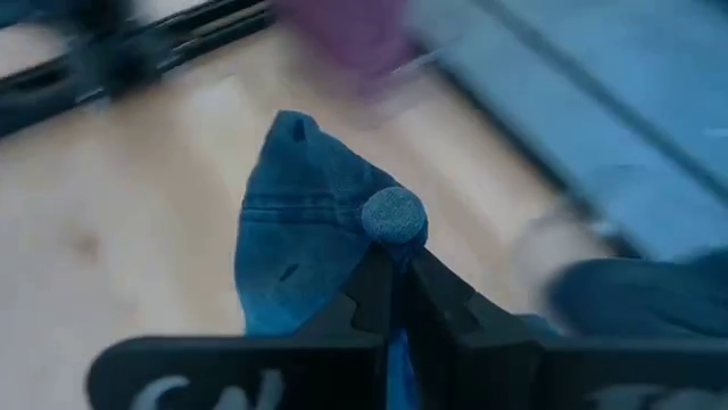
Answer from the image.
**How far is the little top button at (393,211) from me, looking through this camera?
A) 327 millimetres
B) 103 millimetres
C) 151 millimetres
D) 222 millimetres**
B)

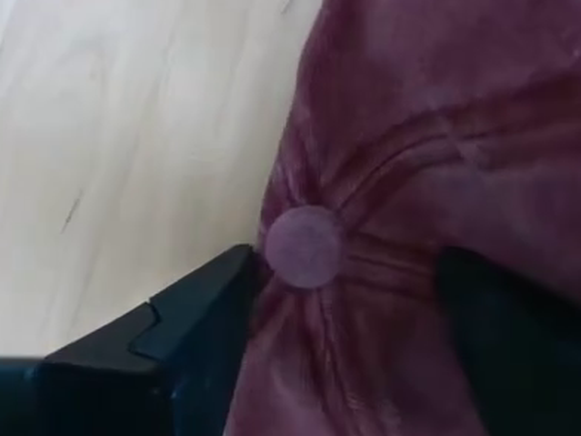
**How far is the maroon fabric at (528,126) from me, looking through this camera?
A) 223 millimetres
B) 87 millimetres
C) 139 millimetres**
B)

